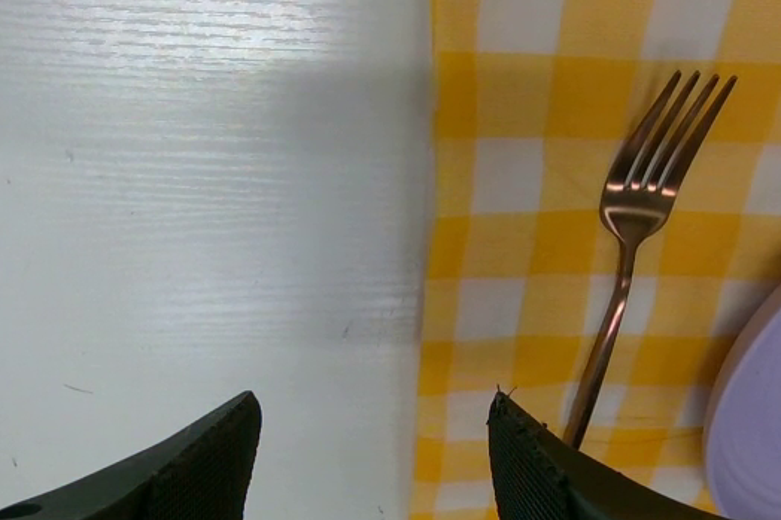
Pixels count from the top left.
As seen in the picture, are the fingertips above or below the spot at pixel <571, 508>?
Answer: The fingertips appear above the spot at pixel <571, 508> in the picture.
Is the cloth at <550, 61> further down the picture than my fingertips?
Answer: No.
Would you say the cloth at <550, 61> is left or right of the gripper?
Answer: Right, no doubt.
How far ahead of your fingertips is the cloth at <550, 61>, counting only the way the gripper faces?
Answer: Still 102 millimeters.
